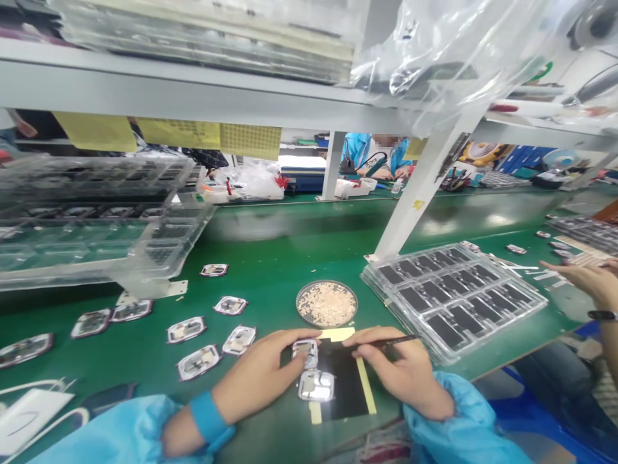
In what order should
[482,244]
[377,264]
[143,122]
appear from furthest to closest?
1. [482,244]
2. [143,122]
3. [377,264]

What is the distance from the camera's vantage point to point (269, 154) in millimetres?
617

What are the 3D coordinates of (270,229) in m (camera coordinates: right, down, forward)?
(-0.120, -0.012, 0.649)

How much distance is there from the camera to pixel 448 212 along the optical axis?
1238mm

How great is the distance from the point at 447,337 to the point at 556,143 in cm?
57.7

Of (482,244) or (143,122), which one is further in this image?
(482,244)

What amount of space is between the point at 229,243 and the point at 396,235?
434 millimetres

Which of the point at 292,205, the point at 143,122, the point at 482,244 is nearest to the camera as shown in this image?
the point at 143,122

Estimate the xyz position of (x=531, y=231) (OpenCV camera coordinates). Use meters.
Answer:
(0.867, -0.004, 0.692)

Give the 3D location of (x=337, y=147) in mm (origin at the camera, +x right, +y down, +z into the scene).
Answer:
(97, -372, 655)

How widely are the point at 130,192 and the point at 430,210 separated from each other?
1.309 meters

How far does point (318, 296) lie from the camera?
15.60 inches

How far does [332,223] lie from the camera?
69.2 centimetres

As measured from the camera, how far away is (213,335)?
34.8 centimetres

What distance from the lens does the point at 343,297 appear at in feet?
1.292

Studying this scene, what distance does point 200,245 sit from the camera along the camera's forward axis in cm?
55.8

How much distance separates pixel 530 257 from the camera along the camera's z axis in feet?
1.802

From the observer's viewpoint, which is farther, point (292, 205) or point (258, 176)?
point (292, 205)

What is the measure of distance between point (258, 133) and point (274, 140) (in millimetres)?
45

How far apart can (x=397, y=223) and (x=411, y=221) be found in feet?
0.089

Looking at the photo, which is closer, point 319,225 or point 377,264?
point 377,264

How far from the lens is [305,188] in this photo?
84.9cm

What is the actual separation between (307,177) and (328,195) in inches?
5.42
